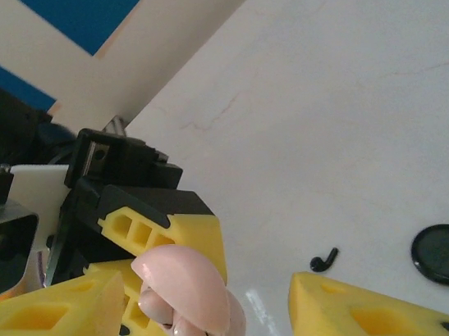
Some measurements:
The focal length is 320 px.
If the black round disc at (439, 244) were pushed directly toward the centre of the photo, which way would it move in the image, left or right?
left
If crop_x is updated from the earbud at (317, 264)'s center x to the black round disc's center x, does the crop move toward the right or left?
right
